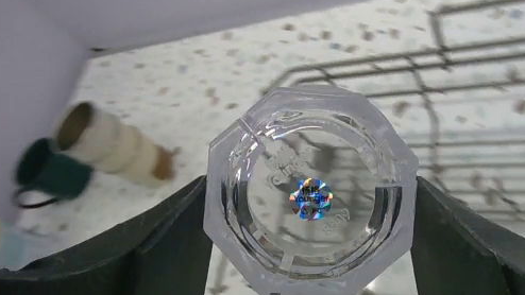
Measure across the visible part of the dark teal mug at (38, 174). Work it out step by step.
Physical span ~ 10.8 cm
Edges: (19, 161), (73, 199)
Span in the image = sqrt((73 - 19)**2 + (199 - 161)**2) = 66 px
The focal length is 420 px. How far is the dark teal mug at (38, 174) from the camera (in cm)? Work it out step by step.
Depth = focal length * physical span / span in the image = 420 * 10.8 / 66 = 68.7 cm
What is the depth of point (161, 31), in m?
0.840
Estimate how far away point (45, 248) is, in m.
0.661
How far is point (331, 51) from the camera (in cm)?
63.1
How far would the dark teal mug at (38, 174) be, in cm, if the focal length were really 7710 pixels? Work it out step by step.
Depth = focal length * physical span / span in the image = 7710 * 10.8 / 66 = 1261.6 cm
